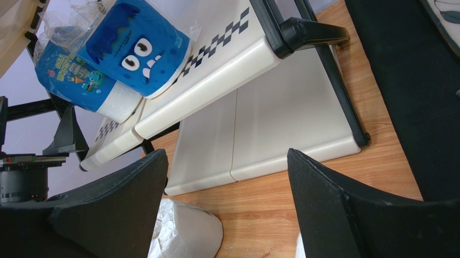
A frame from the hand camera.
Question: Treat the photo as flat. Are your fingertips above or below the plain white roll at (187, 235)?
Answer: above

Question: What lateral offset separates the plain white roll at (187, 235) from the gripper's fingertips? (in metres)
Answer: left: 0.062 meters

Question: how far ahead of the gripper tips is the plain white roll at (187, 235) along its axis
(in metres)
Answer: 0.020 meters

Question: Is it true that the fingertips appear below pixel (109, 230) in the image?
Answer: no

